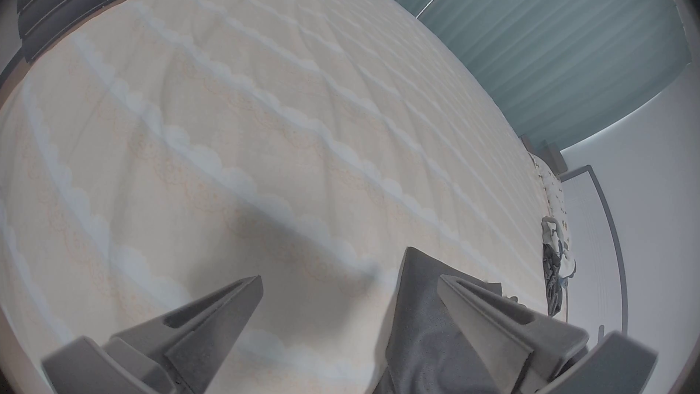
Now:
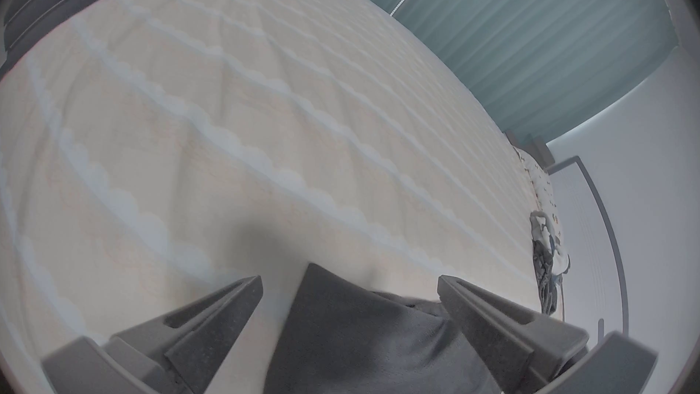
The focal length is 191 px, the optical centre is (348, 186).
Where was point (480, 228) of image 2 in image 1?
[503, 227]
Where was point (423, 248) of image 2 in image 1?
[467, 240]
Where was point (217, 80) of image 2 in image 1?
[322, 96]
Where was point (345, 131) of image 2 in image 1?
[416, 146]
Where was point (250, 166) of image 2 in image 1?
[366, 175]
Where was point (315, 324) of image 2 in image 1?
[420, 289]
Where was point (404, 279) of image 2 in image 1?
[458, 262]
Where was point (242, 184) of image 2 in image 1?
[364, 189]
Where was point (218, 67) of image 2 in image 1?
[319, 82]
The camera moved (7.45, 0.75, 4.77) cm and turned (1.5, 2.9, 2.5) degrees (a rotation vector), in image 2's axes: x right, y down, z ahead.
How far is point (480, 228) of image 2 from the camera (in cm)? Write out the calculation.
Same point in image 1: (503, 227)
Lens distortion: too large to triangulate
Depth by eye: about 27.7 cm
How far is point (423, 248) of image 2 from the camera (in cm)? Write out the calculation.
Same point in image 1: (467, 240)
Lens distortion: too large to triangulate
Depth by eye: about 18.3 cm
